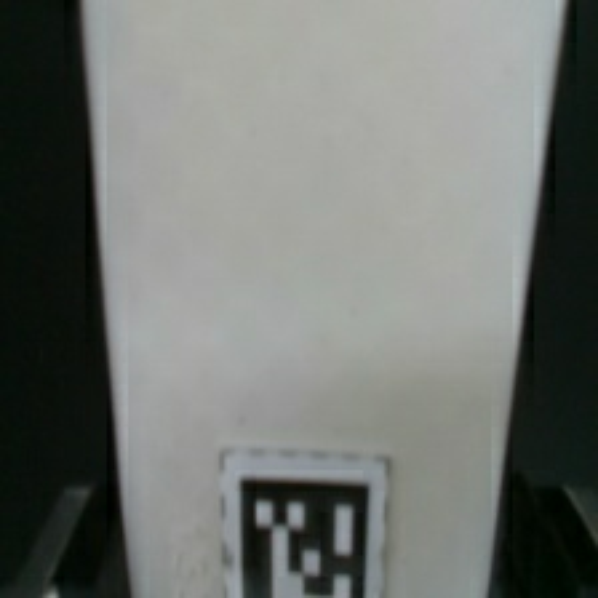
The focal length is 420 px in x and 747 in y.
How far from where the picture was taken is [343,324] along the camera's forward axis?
61mm

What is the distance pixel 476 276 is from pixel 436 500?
21 mm

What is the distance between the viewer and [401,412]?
2.49 inches

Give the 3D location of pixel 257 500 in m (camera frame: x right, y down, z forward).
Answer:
(-0.007, 0.018, 0.066)

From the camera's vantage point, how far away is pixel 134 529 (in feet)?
0.207

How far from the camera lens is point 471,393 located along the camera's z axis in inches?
2.47

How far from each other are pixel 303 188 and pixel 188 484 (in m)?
0.031

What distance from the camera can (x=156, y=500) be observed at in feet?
0.207

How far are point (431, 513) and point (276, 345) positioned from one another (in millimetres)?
29

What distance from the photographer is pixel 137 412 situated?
0.057m

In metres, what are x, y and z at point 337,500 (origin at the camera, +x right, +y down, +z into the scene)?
(0.005, 0.018, 0.066)

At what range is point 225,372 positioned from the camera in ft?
0.203

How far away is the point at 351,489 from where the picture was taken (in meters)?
0.066

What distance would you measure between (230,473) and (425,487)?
0.099 feet

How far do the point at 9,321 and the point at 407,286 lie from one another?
214 millimetres

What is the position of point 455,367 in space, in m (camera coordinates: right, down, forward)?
(0.022, 0.006, 0.062)

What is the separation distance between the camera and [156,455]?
0.061 metres
